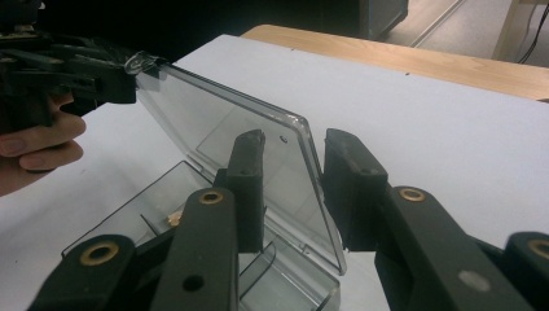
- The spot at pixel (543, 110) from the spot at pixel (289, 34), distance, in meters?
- 0.425 m
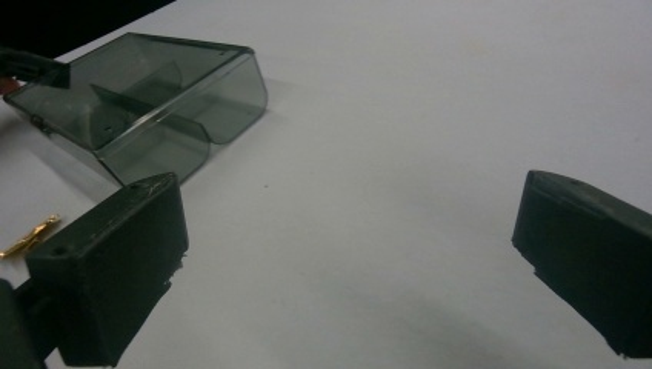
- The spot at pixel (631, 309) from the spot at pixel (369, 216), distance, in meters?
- 0.116 m
